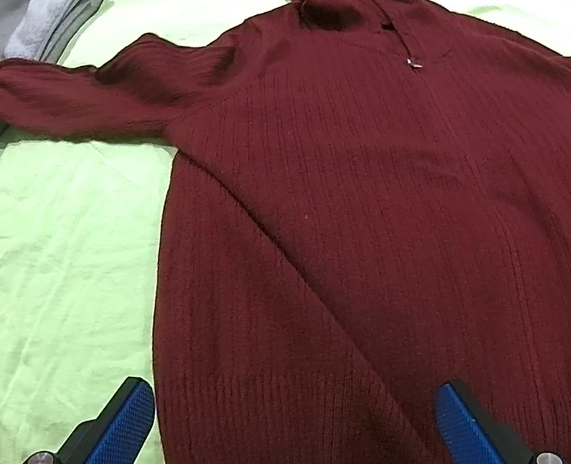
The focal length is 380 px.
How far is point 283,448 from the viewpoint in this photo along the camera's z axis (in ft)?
0.49

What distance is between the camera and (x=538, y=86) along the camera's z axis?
0.30 metres

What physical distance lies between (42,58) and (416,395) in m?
0.59

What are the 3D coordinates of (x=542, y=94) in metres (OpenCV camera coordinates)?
(0.241, -0.139, 0.290)

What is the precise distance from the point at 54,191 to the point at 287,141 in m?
0.20

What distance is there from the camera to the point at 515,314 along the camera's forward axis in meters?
0.18

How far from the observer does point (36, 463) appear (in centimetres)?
6.3

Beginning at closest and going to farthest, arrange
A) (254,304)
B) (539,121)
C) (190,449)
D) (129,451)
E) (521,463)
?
(521,463)
(129,451)
(190,449)
(254,304)
(539,121)

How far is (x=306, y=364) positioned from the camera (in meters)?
0.17

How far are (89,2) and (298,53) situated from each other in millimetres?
429

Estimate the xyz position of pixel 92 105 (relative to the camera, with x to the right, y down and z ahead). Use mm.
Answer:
(-194, -133, 340)

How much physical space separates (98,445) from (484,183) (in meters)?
0.26

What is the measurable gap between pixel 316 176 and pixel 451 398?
0.17 meters

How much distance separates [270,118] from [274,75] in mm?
66

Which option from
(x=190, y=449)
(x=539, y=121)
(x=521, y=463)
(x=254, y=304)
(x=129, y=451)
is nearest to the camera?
(x=521, y=463)

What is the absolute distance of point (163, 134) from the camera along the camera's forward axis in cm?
30.4

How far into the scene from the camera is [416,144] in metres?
0.26

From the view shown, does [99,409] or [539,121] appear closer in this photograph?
[99,409]

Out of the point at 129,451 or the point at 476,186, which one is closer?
the point at 129,451

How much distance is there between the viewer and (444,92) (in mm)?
295

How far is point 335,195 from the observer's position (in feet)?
0.76

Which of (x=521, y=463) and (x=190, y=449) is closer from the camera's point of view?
(x=521, y=463)

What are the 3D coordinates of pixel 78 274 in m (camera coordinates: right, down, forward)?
(-0.139, 0.026, 0.230)
